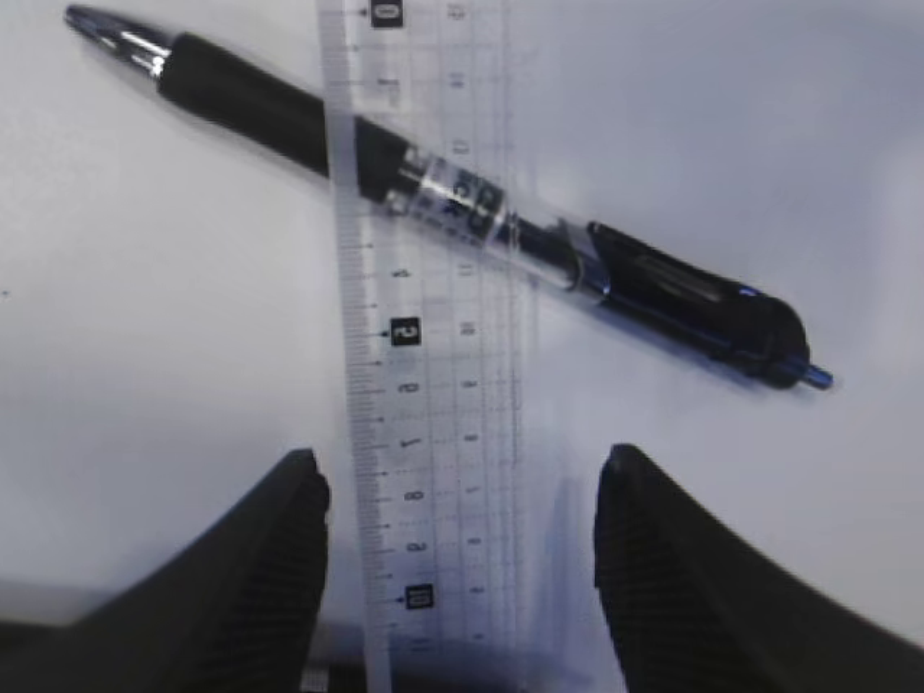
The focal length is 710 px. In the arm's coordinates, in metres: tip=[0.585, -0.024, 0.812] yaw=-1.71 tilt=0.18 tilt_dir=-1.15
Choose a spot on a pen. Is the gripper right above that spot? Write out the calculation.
Pen: at (724, 318)
Where the gripper would land: (451, 448)
Offset right in the image ≈ 0.053 m
Offset up in the image ≈ 0.021 m
Image right, in the arm's axes = (cos(yaw), sin(yaw)) = (cos(-1.71), sin(-1.71)) = (-0.139, -0.990)
Image up, in the arm's axes = (-sin(yaw), cos(yaw)) = (0.990, -0.139)
Move = offset right × image right + offset up × image up = 0.053 × (-0.139, -0.990) + 0.021 × (0.990, -0.139) = (0.013, -0.055) m
Goal = tip + move = (0.585, -0.024) + (0.013, -0.055) = (0.598, -0.079) m
Length of the move = √(0.013² + (-0.055)²) = 0.057 m
Lined up (within 0.02 m)? 0.057 ≥ 0.02, so no
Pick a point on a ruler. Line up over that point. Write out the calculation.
Ruler: at (435, 332)
Where the gripper would land: (451, 448)
Offset right in the image ≈ -0.003 m
Offset up in the image ≈ 0.021 m
Image right, in the arm's axes = (cos(yaw), sin(yaw)) = (cos(-1.71), sin(-1.71)) = (-0.139, -0.990)
Image up, in the arm's axes = (-sin(yaw), cos(yaw)) = (0.990, -0.139)
Move = offset right × image right + offset up × image up = -0.003 × (-0.139, -0.990) + 0.021 × (0.990, -0.139) = (0.021, 0.000) m
Goal = tip + move = (0.585, -0.024) + (0.021, 0.000) = (0.606, -0.024) m
Length of the move = √(0.021² + 0.000²) = 0.021 m
Lined up to begin with (within 0.02 m)? 0.021 ≥ 0.02, so no
